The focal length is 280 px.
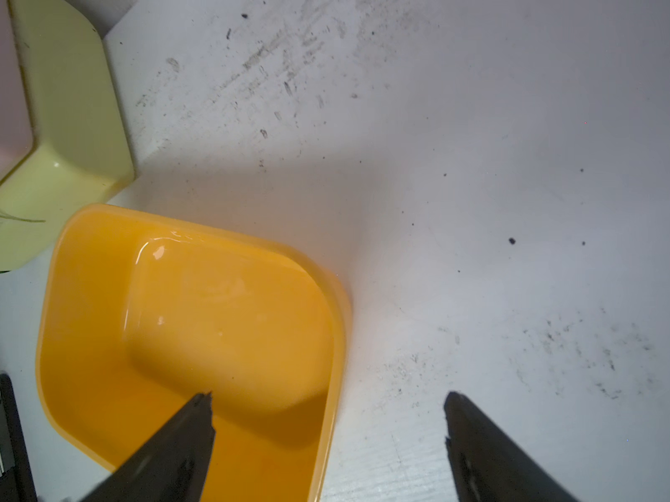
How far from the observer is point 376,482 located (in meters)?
0.198

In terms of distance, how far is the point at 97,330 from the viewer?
245 mm

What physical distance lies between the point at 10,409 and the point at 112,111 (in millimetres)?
349

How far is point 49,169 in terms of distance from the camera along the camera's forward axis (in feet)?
0.695

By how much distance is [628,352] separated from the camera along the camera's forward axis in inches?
6.37

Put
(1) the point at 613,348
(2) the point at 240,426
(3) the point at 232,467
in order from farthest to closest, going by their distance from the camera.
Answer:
(2) the point at 240,426 > (3) the point at 232,467 > (1) the point at 613,348

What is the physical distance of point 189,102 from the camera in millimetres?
261

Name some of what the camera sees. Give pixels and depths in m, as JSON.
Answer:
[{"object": "orange-yellow storage box", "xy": [223, 313], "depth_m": 0.236}]

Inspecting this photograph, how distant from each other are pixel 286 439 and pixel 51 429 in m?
0.295

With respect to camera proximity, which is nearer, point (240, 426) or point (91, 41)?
point (240, 426)

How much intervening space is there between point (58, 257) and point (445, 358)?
0.973 ft

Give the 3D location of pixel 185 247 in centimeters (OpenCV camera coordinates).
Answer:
(-13.6, -0.3, 24.9)

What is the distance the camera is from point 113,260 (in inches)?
9.63

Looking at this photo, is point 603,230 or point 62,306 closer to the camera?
point 603,230

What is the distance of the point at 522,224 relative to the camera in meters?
0.179

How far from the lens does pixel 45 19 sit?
238mm

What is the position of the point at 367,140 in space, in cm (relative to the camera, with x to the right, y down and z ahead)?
(2.4, -7.6, 20.9)

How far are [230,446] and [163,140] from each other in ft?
0.864
